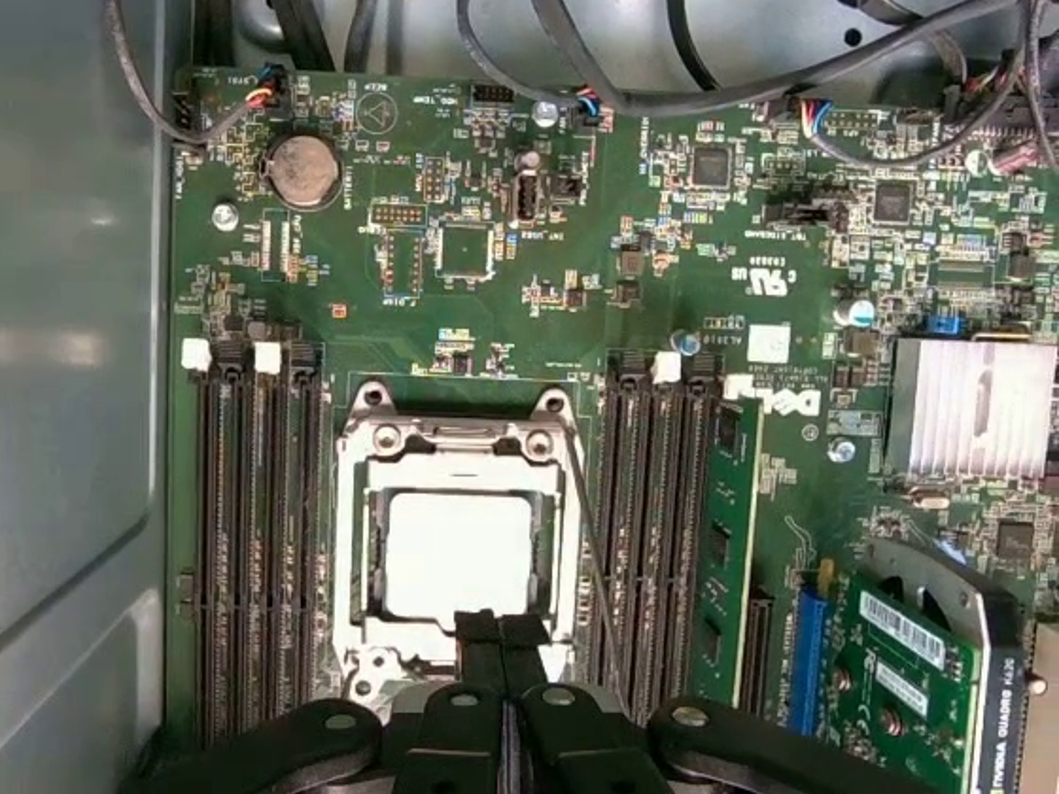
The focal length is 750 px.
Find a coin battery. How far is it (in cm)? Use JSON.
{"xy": [303, 169], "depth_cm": 21.9}
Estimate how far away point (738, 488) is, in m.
0.210
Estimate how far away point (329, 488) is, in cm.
23.2
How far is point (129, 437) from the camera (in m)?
0.208
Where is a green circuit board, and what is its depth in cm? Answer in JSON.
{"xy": [416, 295], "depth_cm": 22.8}
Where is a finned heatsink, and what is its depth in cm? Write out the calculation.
Position in the image: (969, 407)
Edge pixels: (970, 475), (974, 343)
Size in the image = sqrt((974 - 970)**2 + (475 - 343)**2) = 132 px
True size ~ 4.1 cm
Depth = focal length * true size / size in the image = 750 * 4.1 / 132 = 23.3 cm
